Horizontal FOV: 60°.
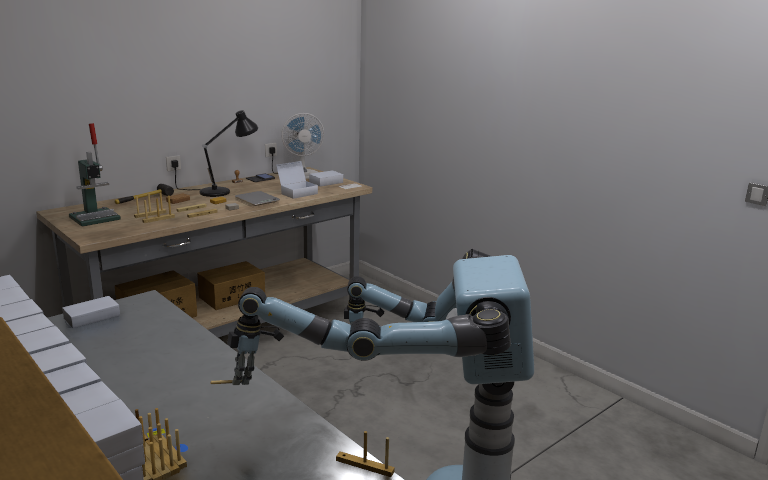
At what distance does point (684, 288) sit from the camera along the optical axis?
3111 mm

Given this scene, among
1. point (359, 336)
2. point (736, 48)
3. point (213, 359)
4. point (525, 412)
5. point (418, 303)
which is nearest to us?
point (359, 336)

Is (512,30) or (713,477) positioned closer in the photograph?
(713,477)

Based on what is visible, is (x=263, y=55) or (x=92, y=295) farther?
(x=263, y=55)

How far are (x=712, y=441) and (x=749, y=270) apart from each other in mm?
858

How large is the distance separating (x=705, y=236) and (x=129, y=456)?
8.570ft

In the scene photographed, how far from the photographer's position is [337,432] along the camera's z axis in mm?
1874

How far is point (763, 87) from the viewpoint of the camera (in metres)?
2.688

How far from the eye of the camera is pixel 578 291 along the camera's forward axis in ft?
11.677

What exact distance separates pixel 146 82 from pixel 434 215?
1.876 meters

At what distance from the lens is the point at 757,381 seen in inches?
115.91

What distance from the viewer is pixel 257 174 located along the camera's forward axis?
4.206 meters

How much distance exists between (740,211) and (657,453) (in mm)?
1147

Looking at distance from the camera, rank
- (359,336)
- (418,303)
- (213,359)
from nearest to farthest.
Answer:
(359,336) < (213,359) < (418,303)

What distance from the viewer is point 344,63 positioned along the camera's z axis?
4.424 m

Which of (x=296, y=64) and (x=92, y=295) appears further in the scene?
(x=296, y=64)

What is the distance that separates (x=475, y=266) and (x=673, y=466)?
162.6cm

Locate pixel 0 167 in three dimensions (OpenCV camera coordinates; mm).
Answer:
(-1860, -352, 3228)

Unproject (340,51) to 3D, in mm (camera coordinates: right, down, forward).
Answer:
(-286, -1240, 4376)

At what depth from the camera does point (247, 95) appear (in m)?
4.010

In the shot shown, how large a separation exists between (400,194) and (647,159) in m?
1.764

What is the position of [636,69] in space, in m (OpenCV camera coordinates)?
(1.165, -0.786, 3.070)

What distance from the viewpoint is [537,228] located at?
367.8 centimetres
